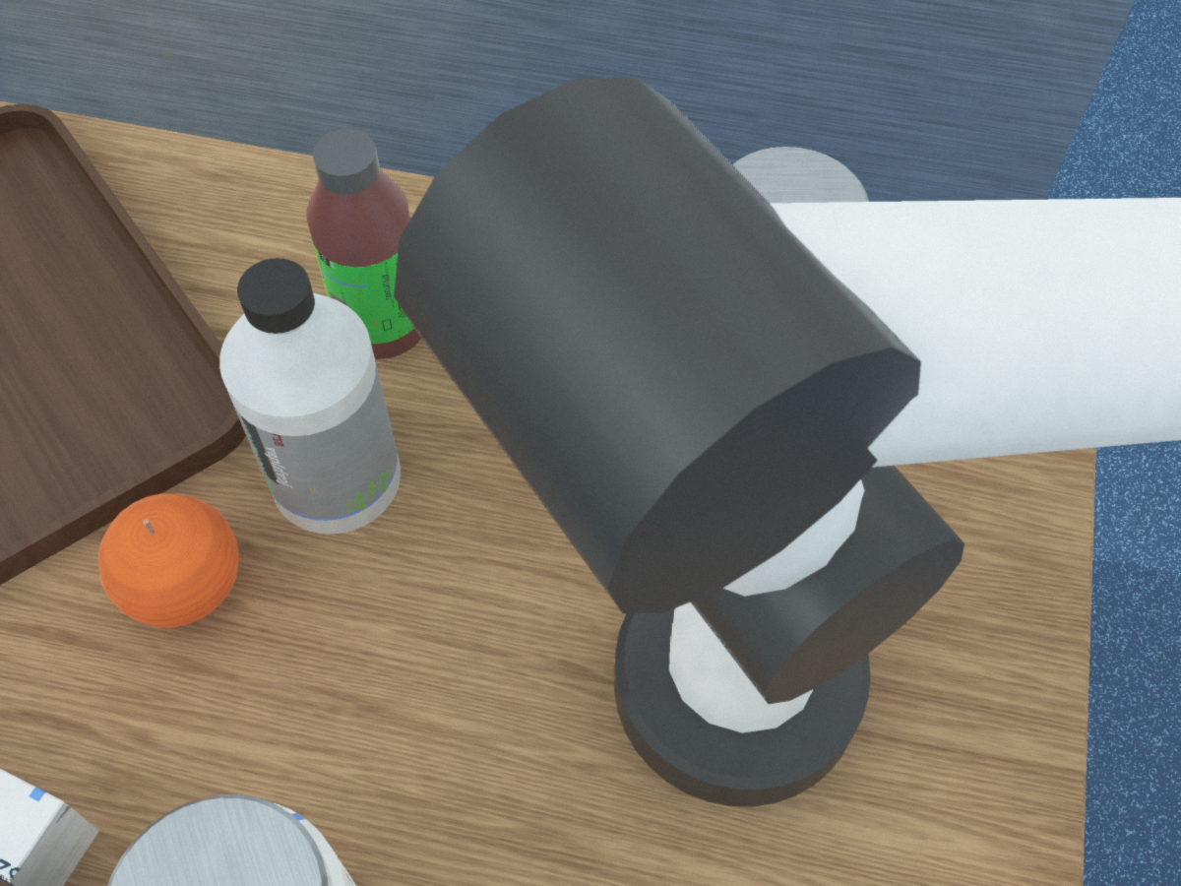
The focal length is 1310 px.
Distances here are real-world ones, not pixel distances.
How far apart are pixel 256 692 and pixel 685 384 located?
1.379ft

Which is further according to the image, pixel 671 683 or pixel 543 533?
pixel 543 533

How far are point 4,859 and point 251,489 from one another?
21.5 centimetres

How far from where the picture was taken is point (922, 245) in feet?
1.029

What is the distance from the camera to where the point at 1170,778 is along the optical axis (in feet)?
4.427

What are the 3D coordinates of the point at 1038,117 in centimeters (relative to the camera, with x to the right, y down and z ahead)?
(32.6, -23.6, 95.0)

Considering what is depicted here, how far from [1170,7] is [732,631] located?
72.85 inches

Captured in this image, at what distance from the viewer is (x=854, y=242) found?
1.013ft

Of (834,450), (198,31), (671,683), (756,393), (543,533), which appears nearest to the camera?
(756,393)

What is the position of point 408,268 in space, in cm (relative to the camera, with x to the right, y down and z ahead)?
(-4.4, -4.2, 31.4)

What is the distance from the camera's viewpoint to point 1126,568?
57.98 inches

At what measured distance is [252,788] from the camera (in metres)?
0.600

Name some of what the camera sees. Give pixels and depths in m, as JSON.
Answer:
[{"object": "bottle", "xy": [310, 401], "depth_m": 0.570}]

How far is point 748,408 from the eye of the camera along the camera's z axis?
0.853 feet

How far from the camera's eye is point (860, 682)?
0.590 metres

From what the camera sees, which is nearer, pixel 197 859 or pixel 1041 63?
pixel 197 859

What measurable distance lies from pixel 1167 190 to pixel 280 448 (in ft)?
5.004

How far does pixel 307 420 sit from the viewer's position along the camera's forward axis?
0.576m
